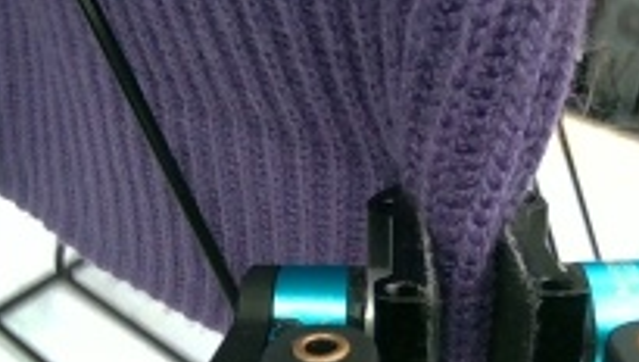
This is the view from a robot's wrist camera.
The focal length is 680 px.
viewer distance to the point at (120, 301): 28 cm
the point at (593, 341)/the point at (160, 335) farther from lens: the point at (160, 335)
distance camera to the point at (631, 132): 157 cm
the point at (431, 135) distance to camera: 9 cm
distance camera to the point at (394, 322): 8 cm
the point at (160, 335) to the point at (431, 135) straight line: 20 cm
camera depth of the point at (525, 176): 8 cm
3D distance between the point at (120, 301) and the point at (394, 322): 22 cm
